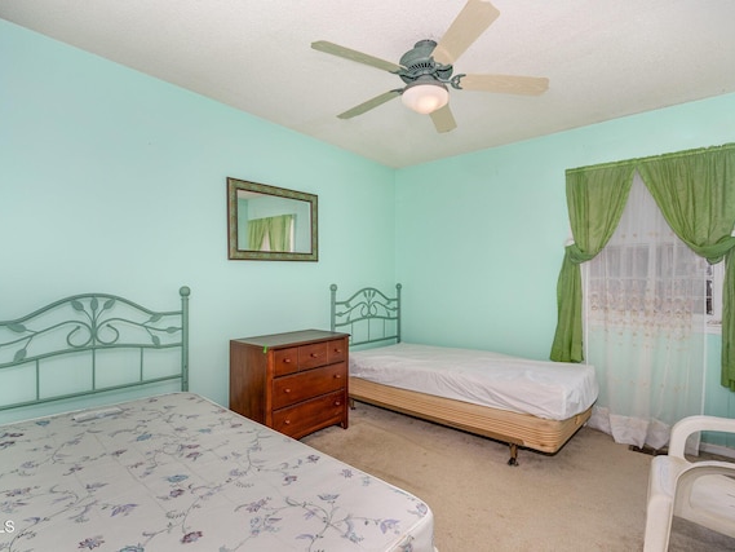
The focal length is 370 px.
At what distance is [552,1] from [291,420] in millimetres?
3047

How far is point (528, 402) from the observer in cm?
251

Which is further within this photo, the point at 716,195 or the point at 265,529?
the point at 716,195

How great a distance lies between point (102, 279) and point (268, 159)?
1.61 metres

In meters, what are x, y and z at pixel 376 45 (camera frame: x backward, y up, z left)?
(-2.20, 1.36, -0.06)

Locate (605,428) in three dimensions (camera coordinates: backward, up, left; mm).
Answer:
(-3085, -1303, -2039)

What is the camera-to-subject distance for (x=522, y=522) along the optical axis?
1980 mm

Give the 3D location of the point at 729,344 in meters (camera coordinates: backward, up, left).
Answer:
(-2.58, -0.50, -2.64)

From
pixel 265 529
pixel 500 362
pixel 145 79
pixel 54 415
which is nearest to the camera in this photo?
pixel 265 529

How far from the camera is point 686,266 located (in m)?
2.78

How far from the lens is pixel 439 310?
14.2ft

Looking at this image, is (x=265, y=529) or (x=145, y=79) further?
(x=145, y=79)

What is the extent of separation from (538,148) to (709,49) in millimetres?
1493

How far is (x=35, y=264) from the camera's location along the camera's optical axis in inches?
87.5

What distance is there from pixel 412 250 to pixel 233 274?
2.24 meters

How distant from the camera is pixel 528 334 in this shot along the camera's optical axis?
11.9 ft

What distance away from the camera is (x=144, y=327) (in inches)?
104

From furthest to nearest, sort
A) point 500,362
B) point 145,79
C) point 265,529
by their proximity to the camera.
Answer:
point 500,362, point 145,79, point 265,529

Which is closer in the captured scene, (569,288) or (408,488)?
(408,488)

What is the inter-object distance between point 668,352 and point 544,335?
0.96 metres

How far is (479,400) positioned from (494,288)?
146 cm

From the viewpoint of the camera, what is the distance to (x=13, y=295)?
7.09 ft

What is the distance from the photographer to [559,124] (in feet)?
10.7
